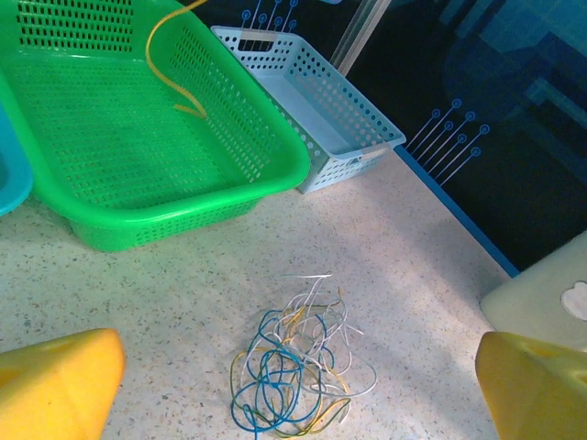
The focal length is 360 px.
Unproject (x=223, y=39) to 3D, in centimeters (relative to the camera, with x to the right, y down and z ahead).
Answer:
(-10.8, -27.7, 54.7)

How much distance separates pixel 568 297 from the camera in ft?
1.412

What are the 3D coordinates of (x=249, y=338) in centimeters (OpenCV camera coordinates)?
(-4.1, 11.3, 33.7)

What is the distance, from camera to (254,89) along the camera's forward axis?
0.437 meters

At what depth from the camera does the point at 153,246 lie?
35.4 centimetres

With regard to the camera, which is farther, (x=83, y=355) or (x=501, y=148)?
(x=501, y=148)

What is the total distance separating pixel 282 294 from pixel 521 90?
0.541 m

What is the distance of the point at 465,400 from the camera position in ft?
1.322

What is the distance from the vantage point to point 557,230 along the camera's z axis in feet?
1.974

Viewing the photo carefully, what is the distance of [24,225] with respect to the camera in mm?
311

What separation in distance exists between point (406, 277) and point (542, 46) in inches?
17.21

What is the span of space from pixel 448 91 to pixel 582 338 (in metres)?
0.470

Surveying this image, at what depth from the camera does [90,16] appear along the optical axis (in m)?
0.454

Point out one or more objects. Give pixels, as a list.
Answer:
- cables (298, 371)
- pale blue basket (367, 148)

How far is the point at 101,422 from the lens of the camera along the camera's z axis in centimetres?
8.6

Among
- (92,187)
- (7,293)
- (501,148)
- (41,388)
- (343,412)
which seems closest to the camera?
(41,388)

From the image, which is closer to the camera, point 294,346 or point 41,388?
point 41,388

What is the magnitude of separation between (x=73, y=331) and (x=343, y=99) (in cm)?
54.2
